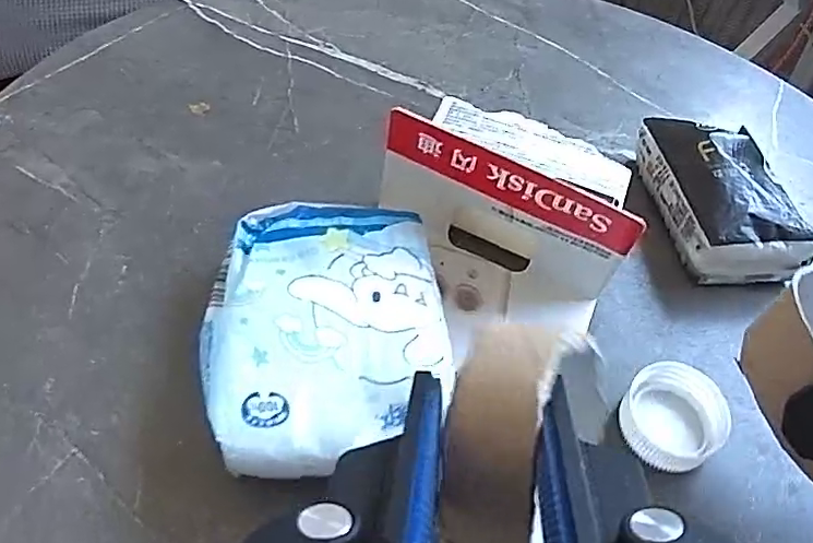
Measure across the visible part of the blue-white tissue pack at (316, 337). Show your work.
True size ≈ 6.0 cm
Endpoints: (198, 355), (445, 318)
Apparent size = √((445 − 198)² + (355 − 318)²) = 250 px
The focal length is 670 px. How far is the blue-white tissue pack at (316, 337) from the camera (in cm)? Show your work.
Depth = focal length × true size / apparent size = 670 × 6.0 / 250 = 16.1 cm
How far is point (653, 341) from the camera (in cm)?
20.1
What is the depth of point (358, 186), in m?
0.22
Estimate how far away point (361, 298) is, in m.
0.16
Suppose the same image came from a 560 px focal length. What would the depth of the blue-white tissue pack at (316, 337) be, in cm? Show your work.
Depth = focal length × true size / apparent size = 560 × 6.0 / 250 = 13.4 cm
